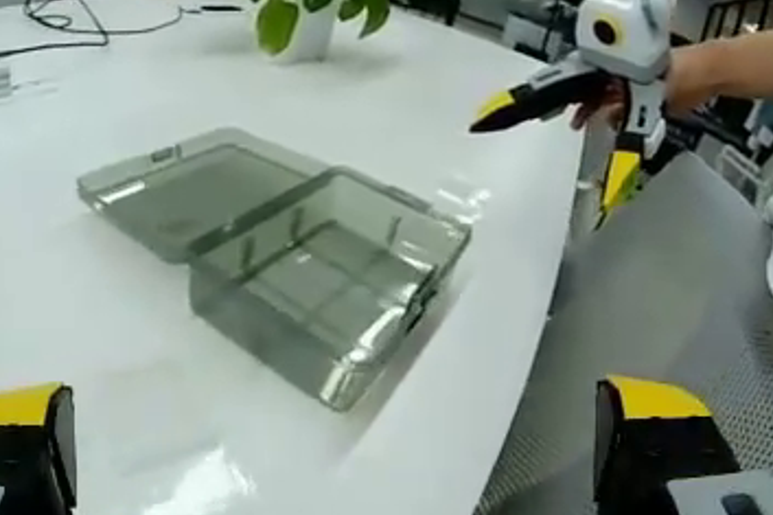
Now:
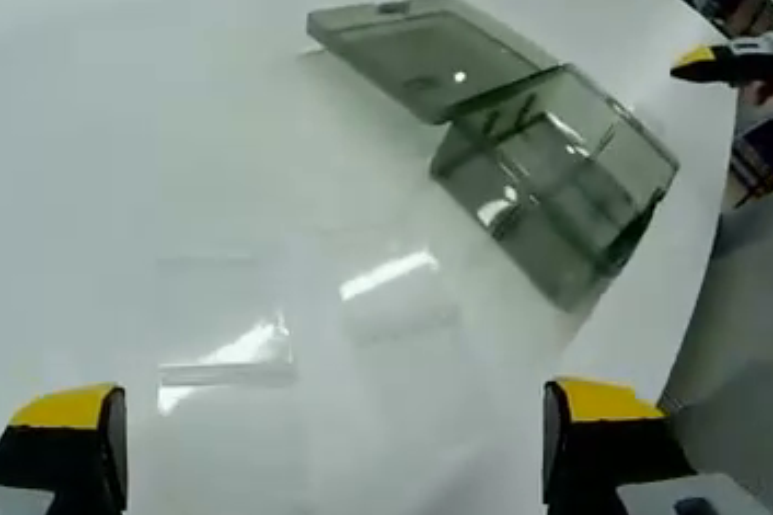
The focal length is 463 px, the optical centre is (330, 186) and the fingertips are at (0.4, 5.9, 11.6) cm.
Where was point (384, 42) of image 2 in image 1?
[151, 192]
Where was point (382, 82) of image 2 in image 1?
[138, 233]
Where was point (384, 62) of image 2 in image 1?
[142, 213]
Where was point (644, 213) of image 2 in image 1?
[414, 298]
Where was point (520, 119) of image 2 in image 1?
[294, 234]
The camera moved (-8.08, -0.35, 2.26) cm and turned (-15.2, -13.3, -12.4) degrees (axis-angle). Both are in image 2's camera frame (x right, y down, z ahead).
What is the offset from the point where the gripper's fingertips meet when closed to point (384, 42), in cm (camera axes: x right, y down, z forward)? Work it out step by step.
In image 1: (151, 192)
Lens distortion: too large to triangulate
Depth by eye ≈ 30.0 cm
Right of the camera ≈ 3.6 cm
Down from the camera ≈ -9.7 cm
From the fingertips = (right, down, depth) - fingertips = (3.6, -9.7, 30.0) - (0.4, 5.9, 11.6) = (3.2, -15.6, 18.4) cm
Would the fingertips close on that exact spot? no
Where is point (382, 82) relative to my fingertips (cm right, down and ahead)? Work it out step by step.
In image 1: (138, 233)
Lens distortion: too large to triangulate
Depth by eye ≈ 25.7 cm
Right of the camera = (x - centre x) * depth / focal length = (382 - 330) * 25.7 / 463 = 2.9 cm
Down from the camera = (y - centre y) * depth / focal length = (82 - 186) * 25.7 / 463 = -5.8 cm
From the fingertips = (right, down, depth) - fingertips = (2.9, -5.8, 25.7) - (0.4, 5.9, 11.6) = (2.5, -11.7, 14.1) cm
Would the fingertips close on that exact spot? no
